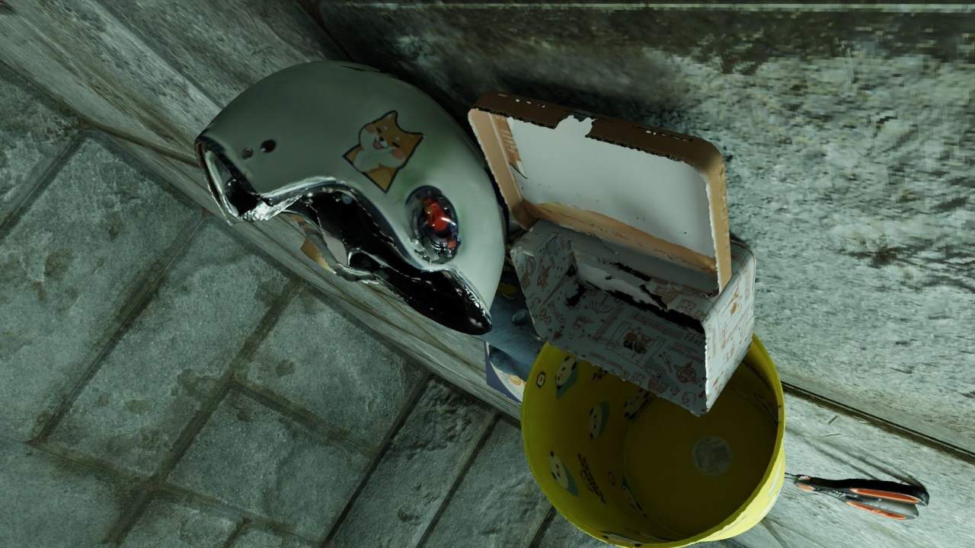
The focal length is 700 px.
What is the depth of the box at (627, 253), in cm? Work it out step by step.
Edge pixels: (484, 94), (707, 410)
Actual size ≈ 28.6 cm
Size in pixels = √((707 - 484)² + (410 - 94)²) = 387 px
Depth = focal length · actual size / size in pixels = 700 · 28.6 / 387 = 51.7 cm
